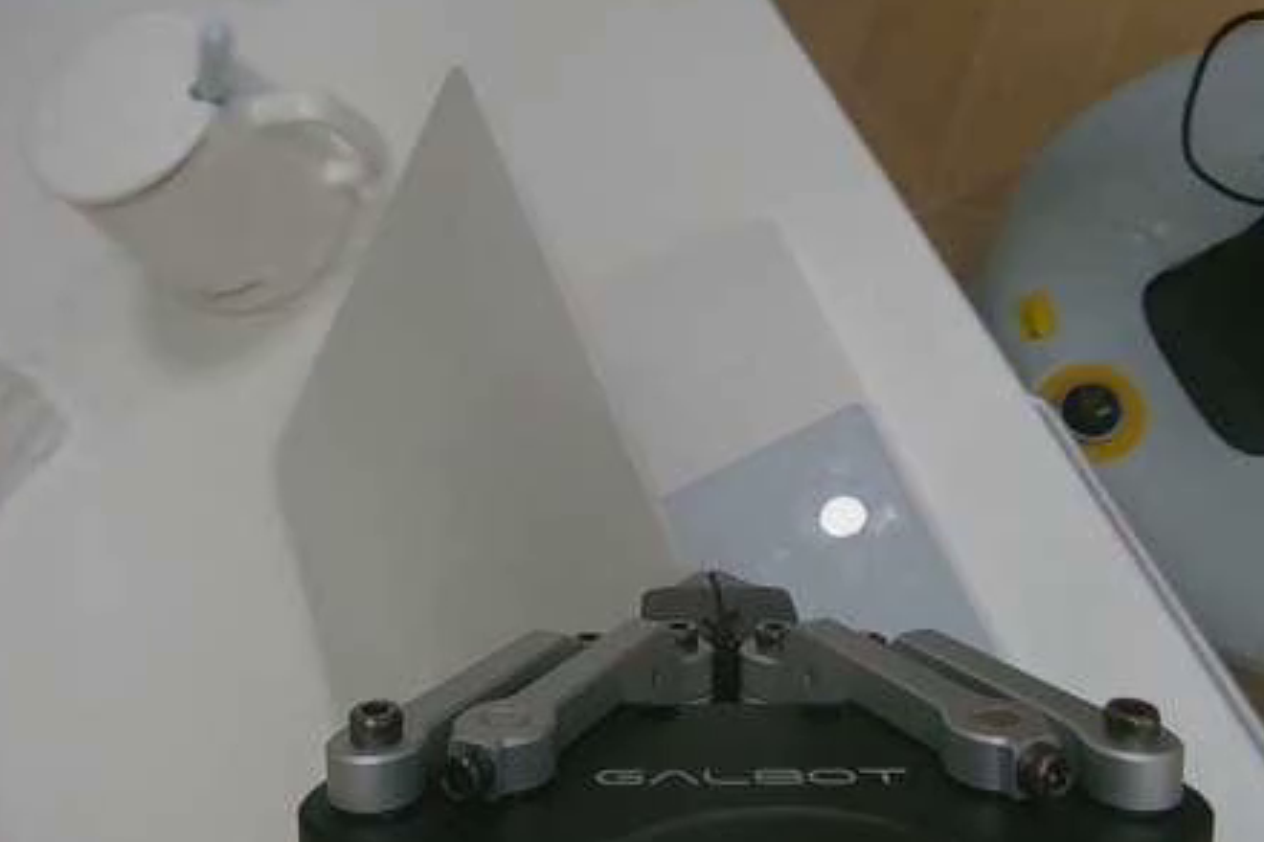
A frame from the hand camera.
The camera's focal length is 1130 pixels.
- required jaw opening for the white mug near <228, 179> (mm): 83
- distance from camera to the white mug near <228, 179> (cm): 41
